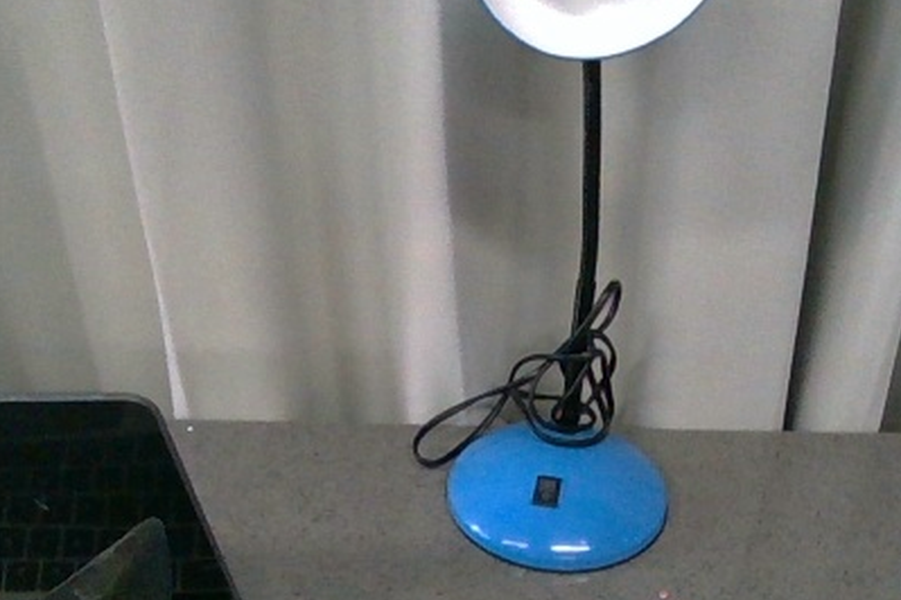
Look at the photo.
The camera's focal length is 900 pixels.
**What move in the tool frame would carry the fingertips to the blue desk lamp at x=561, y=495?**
Right: 0.058 m, down: 0.273 m, forward: 0.340 m.

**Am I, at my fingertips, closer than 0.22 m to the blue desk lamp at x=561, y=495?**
Nope.

